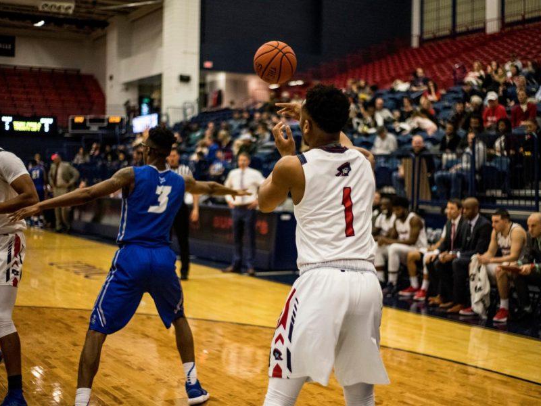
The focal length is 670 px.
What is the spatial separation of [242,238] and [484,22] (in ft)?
51.1

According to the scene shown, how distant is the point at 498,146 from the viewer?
948 cm

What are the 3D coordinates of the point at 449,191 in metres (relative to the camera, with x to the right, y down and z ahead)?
(2.58, -0.17, 9.56)

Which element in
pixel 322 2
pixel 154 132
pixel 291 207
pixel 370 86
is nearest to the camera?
pixel 154 132

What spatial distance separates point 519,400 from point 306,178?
2807 millimetres

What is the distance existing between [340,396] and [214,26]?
22.8 meters

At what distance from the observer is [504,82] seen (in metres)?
13.1

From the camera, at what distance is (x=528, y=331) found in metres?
6.93

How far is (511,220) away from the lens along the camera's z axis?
886 centimetres

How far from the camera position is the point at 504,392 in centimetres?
484

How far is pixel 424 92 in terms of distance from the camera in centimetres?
1576

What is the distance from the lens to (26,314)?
7361 millimetres

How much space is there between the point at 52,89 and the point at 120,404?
2104 centimetres

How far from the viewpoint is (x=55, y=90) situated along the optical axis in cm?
2405

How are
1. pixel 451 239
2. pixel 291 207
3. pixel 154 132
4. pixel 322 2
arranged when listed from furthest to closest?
pixel 322 2, pixel 291 207, pixel 451 239, pixel 154 132

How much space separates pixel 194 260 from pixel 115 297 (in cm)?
840

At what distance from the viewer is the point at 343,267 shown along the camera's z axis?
2.85m

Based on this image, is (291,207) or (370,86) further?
(370,86)

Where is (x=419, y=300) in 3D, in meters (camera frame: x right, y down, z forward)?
(1.93, 1.26, 8.61)

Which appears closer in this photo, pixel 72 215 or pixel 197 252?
pixel 197 252

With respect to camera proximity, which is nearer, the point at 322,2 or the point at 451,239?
the point at 451,239

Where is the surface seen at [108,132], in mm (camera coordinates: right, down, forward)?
(-6202, -2707, 25620)

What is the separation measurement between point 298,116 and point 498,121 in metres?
7.29
